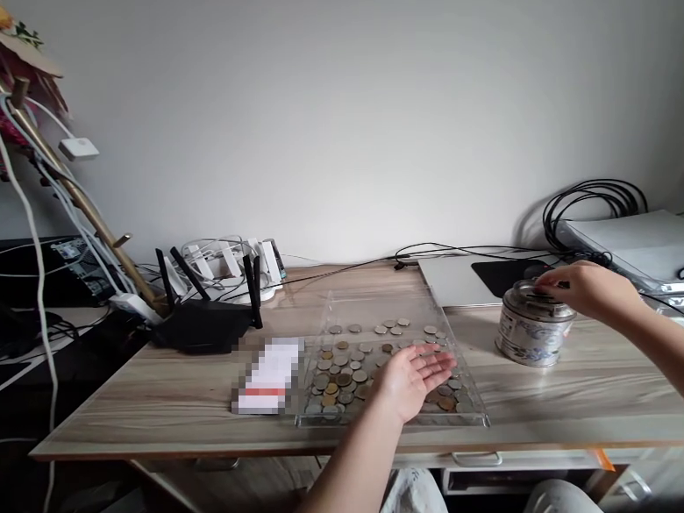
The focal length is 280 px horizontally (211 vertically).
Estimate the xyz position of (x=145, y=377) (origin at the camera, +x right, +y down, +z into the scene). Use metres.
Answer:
(-0.351, 0.285, 0.547)

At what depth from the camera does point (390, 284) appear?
0.736 m

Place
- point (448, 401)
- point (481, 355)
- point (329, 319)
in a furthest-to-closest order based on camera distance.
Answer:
point (329, 319) > point (481, 355) > point (448, 401)

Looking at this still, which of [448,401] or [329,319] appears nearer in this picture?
[448,401]

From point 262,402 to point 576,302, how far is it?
467 millimetres

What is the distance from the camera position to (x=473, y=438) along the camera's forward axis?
36.7 centimetres

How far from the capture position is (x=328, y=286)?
0.772 m

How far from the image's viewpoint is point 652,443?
0.352 m

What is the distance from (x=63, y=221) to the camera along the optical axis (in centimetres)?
82.1

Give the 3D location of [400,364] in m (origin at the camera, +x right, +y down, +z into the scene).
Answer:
(0.079, 0.186, 0.383)

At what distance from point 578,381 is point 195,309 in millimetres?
747

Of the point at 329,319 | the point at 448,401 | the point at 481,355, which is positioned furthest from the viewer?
the point at 329,319

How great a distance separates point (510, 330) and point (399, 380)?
20.7cm

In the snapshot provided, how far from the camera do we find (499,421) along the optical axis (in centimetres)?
37.6

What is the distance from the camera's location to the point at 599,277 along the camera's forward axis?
0.320 meters

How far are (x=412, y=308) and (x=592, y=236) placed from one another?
20.84 inches

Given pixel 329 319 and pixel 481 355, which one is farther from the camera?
pixel 329 319

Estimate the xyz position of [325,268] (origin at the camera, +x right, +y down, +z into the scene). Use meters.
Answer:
(-0.047, 0.047, 0.904)

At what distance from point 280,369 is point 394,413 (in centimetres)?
25.3

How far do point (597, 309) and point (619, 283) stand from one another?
5.0 centimetres

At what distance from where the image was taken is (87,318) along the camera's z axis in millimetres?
866

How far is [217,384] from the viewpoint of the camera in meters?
0.512
